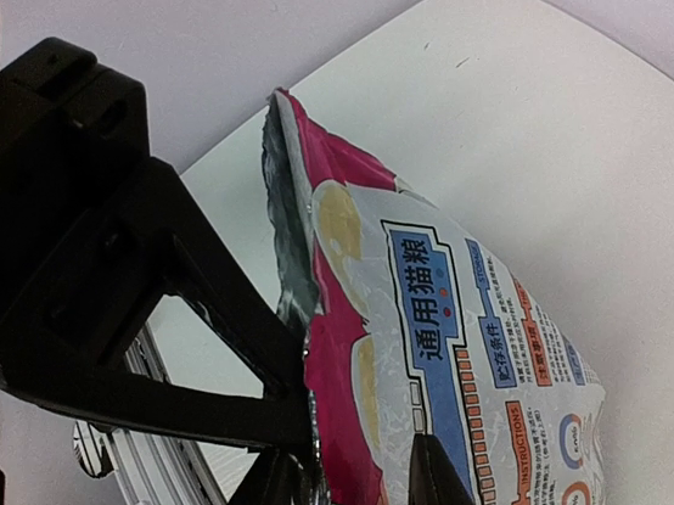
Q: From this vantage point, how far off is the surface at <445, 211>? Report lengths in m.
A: ~0.411 m
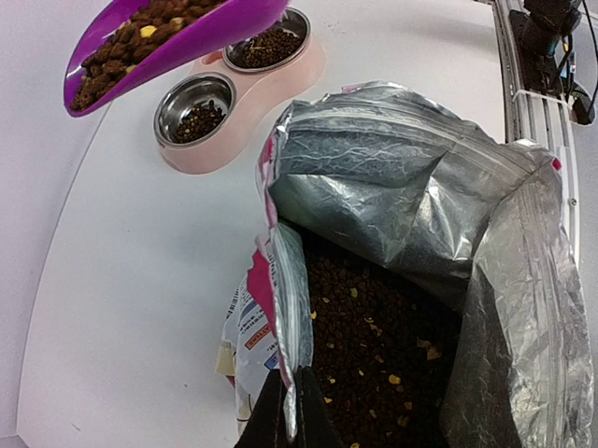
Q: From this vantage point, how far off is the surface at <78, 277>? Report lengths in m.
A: ~0.447 m
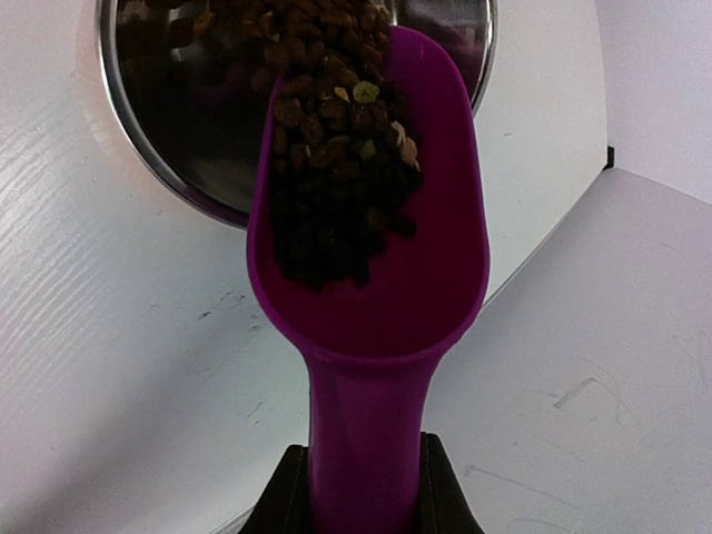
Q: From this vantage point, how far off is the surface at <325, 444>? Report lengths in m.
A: ~0.069 m
